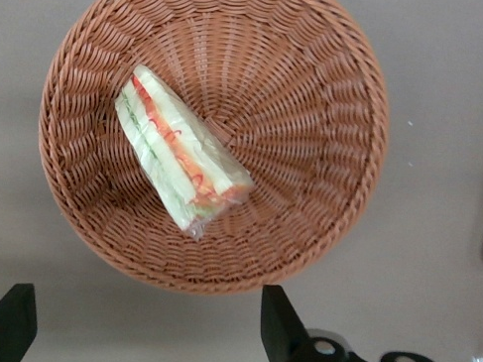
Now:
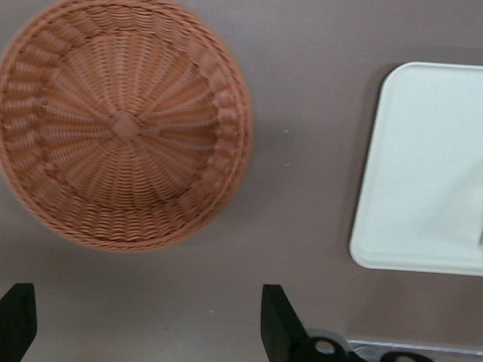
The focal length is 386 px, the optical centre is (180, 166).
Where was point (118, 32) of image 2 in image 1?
[196, 15]
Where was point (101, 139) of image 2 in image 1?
hidden
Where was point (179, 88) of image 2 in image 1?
[278, 82]
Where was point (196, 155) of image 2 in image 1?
[302, 164]
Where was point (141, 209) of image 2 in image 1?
[233, 236]
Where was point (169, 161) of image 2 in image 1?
[266, 174]
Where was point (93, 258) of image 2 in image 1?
[172, 296]
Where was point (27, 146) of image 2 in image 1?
[88, 173]
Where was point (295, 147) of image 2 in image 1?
[421, 141]
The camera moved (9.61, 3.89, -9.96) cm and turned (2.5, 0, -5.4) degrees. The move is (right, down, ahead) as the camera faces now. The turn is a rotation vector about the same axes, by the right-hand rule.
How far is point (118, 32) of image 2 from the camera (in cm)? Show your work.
In image 1: (196, 15)
Lens distortion: small
With the camera's turn undone = (196, 15) rotated by (-2.5, 0, 5.4) degrees = (209, 36)
Parallax in x = 209 − 118 = 91 px
Pixels from centre = 209 − 180 = 29 px
Depth = (focal length × move right − pixels from centre × move ahead) ÷ parallax = (386 × 9.61 − 29 × (-9.96)) ÷ 91 = (3709.46 − (-288.84)) ÷ 91 = 3998.3 ÷ 91 = 43.9 cm
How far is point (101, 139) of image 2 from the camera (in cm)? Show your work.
In image 1: hidden, so can't triangulate
Estimated depth ≈ 47.4 cm
